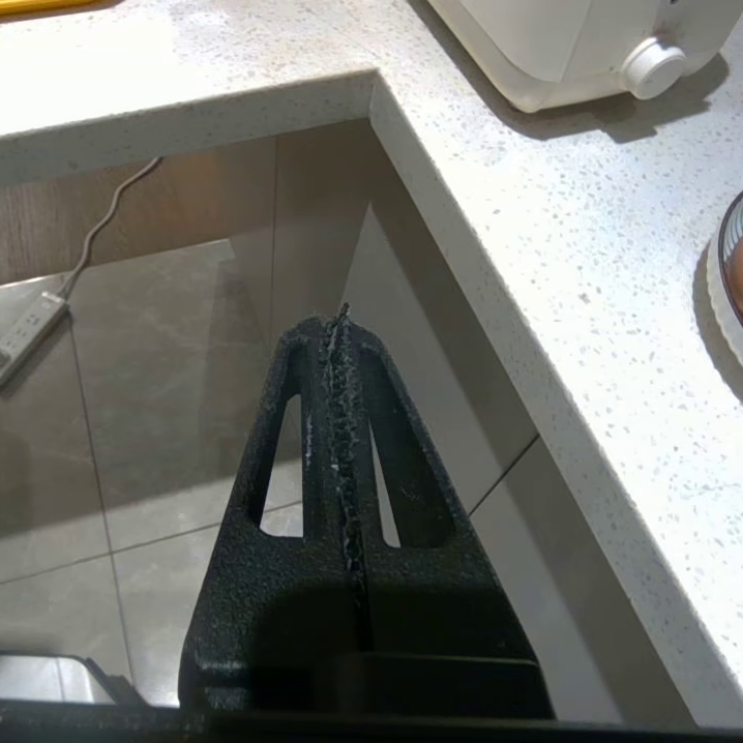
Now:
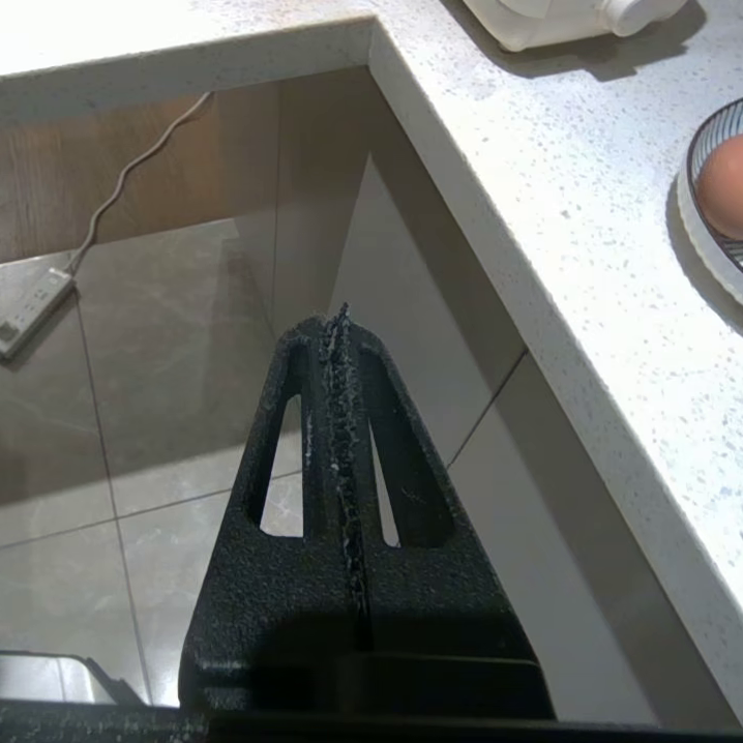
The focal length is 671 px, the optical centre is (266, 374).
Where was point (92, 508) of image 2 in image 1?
[86, 542]
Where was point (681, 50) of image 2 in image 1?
[703, 106]
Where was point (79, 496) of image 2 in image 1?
[72, 529]
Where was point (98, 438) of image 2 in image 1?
[92, 468]
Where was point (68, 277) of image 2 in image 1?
[61, 301]
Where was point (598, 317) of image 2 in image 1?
[622, 419]
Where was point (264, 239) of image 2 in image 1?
[261, 266]
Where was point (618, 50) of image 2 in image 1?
[636, 108]
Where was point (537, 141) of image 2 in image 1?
[552, 212]
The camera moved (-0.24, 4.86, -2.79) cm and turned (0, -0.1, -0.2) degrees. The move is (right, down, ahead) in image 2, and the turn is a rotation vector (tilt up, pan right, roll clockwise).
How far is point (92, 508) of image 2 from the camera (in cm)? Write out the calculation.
In image 1: (86, 542)
Lens distortion: small
With the camera's turn undone = (86, 542) rotated by (0, 0.1, 0.2) degrees = (87, 541)
Disparity in y = 541 - 508 = 33 px
Pixels from centre = 541 - 374 = 167 px
Depth = (focal length * move down - pixels from centre * move ahead) / disparity = (671 * 4.86 - 167 * (-2.79)) / 33 = (3261.06 - (-465.93)) / 33 = 3726.99 / 33 = 112.9 cm
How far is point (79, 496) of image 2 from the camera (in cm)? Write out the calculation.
In image 1: (72, 529)
Lens distortion: small
With the camera's turn undone = (72, 529) rotated by (0, 0.1, 0.2) degrees = (73, 528)
Disparity in y = 528 - 496 = 32 px
Pixels from centre = 528 - 374 = 154 px
Depth = (focal length * move down - pixels from centre * move ahead) / disparity = (671 * 4.86 - 154 * (-2.79)) / 32 = (3261.06 - (-429.66)) / 32 = 3690.72 / 32 = 115.3 cm
